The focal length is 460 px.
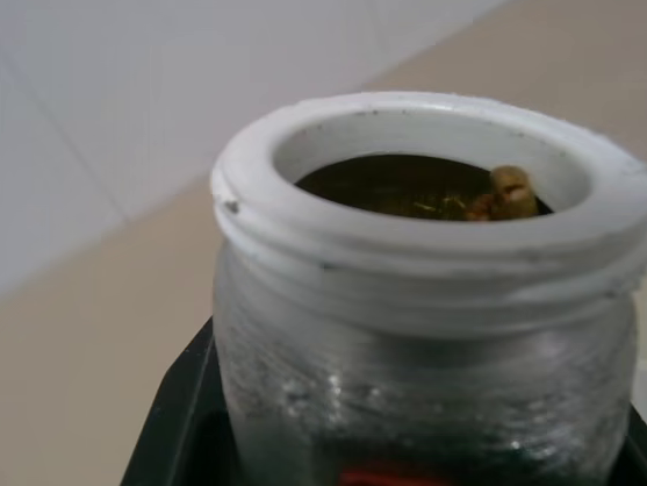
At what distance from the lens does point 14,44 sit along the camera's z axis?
0.439m

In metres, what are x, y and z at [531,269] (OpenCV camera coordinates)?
(0.033, 0.004, 0.073)

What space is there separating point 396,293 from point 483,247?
16 mm

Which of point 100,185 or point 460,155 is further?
point 100,185

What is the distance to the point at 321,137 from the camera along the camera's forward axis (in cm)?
7.2

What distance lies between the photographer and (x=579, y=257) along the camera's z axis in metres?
0.072

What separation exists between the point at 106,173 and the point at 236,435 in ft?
1.715

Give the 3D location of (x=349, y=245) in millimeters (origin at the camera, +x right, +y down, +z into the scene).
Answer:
(4, 0, 76)

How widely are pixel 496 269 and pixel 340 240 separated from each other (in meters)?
0.026

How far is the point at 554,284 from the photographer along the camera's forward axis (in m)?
0.075

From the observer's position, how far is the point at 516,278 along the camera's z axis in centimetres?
7.3

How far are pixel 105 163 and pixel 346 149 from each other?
1.679 ft

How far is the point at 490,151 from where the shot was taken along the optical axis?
70 mm

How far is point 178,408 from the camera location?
62mm

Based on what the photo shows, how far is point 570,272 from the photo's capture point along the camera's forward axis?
7.5 centimetres

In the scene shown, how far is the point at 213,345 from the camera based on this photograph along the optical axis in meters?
0.070

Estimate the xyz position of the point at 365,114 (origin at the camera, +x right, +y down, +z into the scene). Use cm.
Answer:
(0.7, -2.1, 7.6)

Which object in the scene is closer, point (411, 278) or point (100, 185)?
point (411, 278)

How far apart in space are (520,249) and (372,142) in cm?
2.9
